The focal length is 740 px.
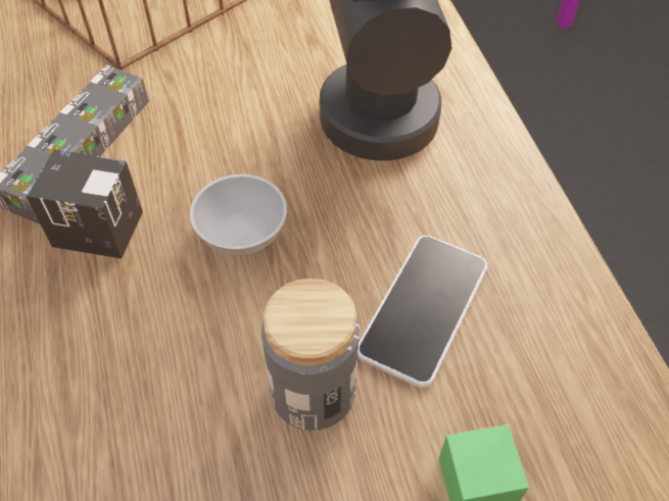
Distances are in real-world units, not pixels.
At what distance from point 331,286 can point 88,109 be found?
15.02 inches

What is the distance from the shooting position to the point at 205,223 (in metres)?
0.715

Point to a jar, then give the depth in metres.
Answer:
[311,353], 0.507 metres

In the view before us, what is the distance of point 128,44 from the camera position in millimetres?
888

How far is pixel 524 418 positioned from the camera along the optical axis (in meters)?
0.614

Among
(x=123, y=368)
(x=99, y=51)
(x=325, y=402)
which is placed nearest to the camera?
(x=325, y=402)

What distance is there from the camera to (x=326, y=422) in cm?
59.5

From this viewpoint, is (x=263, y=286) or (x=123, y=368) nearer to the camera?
(x=123, y=368)

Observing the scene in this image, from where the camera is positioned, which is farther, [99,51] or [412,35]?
[99,51]

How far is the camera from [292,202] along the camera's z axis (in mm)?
749

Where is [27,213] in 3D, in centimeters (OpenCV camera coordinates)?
(-29.2, -3.5, 72.5)

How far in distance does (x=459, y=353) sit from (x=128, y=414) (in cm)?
28.3

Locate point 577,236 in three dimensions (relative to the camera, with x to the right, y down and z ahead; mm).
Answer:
(242, -14, 726)

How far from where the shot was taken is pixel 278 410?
602 millimetres

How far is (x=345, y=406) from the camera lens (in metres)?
0.594

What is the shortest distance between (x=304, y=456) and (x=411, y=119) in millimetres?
363

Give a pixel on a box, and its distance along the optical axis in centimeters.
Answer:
(86, 203), 65.0 centimeters

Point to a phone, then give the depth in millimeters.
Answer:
[422, 311], 665 millimeters

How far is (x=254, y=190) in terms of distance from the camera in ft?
2.394

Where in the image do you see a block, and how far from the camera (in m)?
[482, 468], 0.539 m

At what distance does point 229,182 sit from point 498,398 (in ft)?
1.063
